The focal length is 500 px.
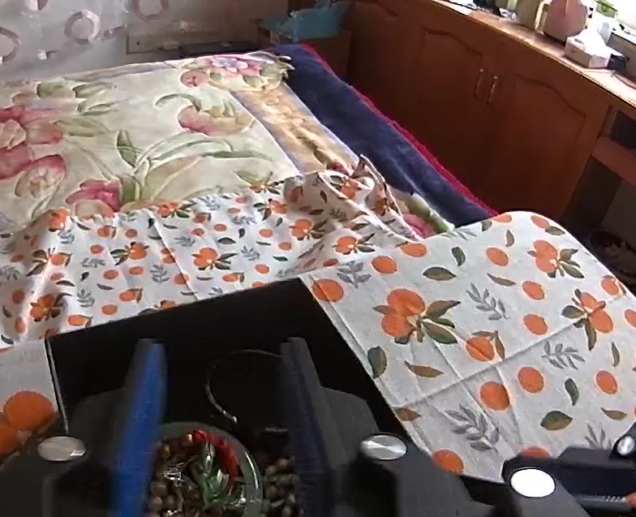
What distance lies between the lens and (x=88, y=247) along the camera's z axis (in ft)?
2.227

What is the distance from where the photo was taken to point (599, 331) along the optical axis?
350mm

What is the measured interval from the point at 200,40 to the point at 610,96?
158.6cm

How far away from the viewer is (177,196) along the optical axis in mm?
806

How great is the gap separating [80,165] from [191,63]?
549mm

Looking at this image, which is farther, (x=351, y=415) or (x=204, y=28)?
(x=204, y=28)

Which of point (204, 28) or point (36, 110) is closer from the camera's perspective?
point (36, 110)

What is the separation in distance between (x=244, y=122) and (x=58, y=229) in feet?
1.743

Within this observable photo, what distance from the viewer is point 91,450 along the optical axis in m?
0.074

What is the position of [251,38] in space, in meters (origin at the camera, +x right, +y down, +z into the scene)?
(-0.261, -0.950, 2.001)

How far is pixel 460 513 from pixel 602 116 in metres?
1.351

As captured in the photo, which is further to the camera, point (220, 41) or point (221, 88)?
point (220, 41)

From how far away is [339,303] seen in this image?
1.048 feet

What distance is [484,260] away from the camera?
38.3cm

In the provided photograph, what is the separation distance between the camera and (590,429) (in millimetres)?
278

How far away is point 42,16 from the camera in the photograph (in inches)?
59.68

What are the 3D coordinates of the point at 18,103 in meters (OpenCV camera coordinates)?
(-0.670, -0.353, 0.945)

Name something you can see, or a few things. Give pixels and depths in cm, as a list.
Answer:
- wooden cabinet (509, 92): 135.6 cm
- black open box (95, 368): 20.6 cm
- floral quilt (30, 148): 83.4 cm
